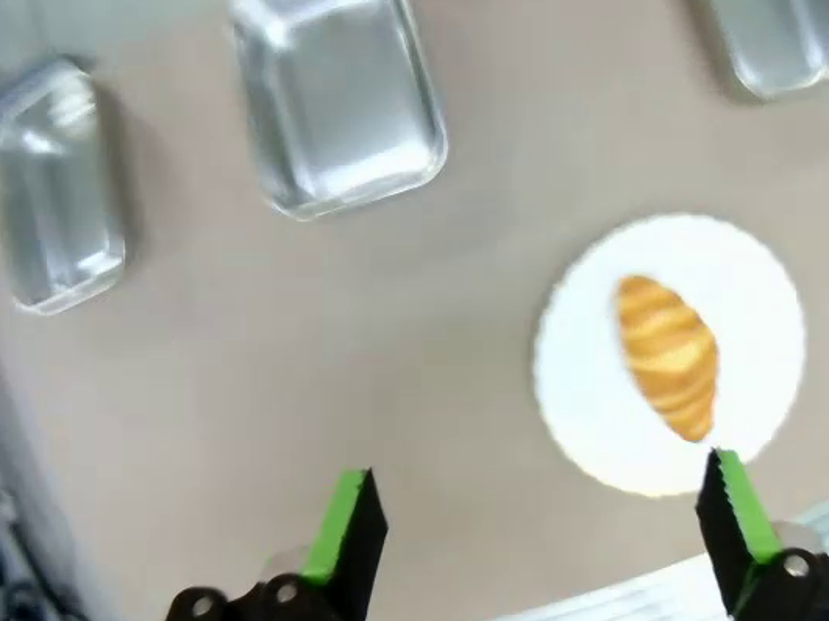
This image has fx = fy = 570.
Swinging the camera left or right: which one points it more away from the croissant? Format: JSON -> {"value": "left"}
If the camera pans left, does the round white scallop-edged plate at x=598, y=417 leave the frame earlier or later than whatever is at the centre right now? Format: JSON -> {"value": "earlier"}
